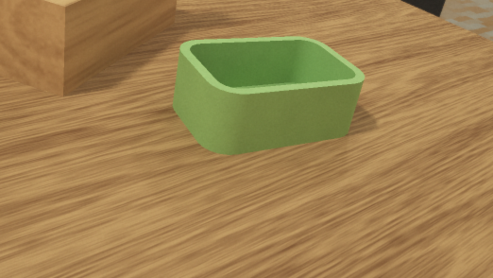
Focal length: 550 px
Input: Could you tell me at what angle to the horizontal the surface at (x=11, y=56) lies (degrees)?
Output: Approximately 90°
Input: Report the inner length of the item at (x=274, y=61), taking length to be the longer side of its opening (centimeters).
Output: Approximately 7.1 cm
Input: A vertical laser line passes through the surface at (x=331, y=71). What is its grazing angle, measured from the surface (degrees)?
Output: Approximately 0°
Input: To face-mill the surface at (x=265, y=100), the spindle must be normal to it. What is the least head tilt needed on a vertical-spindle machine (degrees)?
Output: Approximately 90°
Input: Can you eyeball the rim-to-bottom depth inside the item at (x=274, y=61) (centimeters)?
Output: Approximately 2.5 cm
